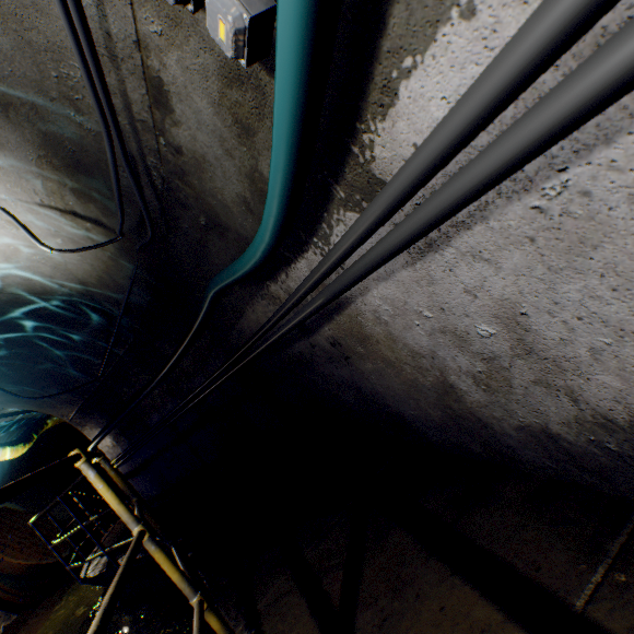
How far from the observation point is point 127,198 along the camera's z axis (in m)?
2.49

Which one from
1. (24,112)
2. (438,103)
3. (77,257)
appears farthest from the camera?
(77,257)

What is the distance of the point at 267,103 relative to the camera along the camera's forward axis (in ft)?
3.64

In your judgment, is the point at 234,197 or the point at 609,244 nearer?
the point at 609,244

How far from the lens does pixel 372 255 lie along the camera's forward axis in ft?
3.54

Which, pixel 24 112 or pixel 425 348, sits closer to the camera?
pixel 425 348

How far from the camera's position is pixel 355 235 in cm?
106

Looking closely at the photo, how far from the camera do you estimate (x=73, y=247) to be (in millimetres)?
3362

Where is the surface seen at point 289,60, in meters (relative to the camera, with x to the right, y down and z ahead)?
(-0.06, -0.53, 0.72)

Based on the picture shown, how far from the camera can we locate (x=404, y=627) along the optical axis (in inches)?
47.8

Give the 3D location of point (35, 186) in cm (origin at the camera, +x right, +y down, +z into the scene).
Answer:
(-216, -100, 261)

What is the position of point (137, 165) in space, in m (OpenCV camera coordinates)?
(-1.13, -0.95, 2.15)

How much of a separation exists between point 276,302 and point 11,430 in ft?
38.7

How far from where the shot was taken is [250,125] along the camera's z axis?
125cm

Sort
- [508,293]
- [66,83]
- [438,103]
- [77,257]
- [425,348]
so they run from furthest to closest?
1. [77,257]
2. [66,83]
3. [425,348]
4. [508,293]
5. [438,103]

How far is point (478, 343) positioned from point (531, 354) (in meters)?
0.16

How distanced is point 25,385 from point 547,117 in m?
7.33

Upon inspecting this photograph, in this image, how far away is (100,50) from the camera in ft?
4.74

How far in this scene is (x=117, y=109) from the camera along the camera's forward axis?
5.75ft

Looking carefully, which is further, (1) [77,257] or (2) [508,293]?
(1) [77,257]

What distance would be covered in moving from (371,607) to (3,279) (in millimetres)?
4683

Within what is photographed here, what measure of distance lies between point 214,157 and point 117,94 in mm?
597

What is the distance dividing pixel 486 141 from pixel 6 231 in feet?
13.3
